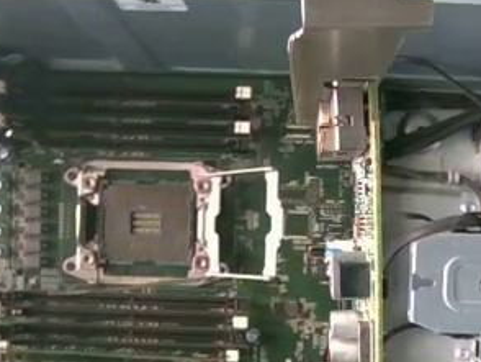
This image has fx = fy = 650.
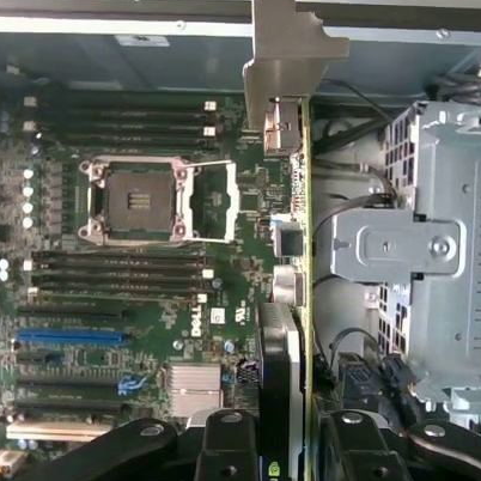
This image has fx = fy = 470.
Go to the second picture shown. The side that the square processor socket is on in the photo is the left.
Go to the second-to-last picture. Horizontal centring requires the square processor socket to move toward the right.
